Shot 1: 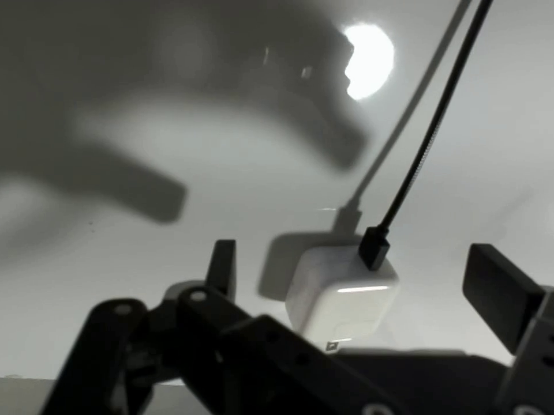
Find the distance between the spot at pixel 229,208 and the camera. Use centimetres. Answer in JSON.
{"result_cm": 18.3}

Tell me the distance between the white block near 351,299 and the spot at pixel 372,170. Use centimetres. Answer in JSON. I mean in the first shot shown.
{"result_cm": 6.2}

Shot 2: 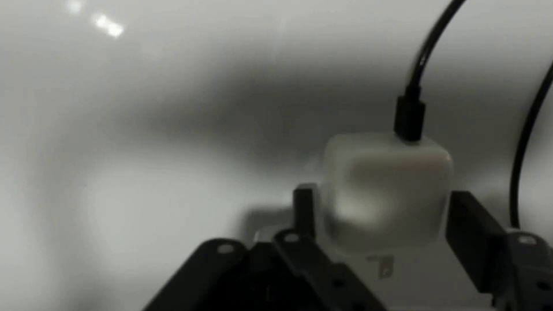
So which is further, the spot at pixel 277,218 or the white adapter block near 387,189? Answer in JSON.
{"result": "spot at pixel 277,218"}

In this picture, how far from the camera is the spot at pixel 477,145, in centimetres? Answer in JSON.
{"result_cm": 20.0}

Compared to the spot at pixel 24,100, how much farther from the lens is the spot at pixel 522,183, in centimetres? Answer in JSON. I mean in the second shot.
{"result_cm": 7.8}

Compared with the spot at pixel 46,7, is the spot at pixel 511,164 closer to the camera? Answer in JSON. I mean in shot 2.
{"result": false}

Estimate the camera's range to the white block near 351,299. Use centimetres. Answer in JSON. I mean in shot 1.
{"result_cm": 20.1}

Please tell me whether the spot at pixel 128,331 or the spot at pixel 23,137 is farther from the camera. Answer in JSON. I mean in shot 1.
{"result": "spot at pixel 23,137"}

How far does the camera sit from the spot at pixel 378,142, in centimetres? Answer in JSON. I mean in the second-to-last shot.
{"result_cm": 18.2}

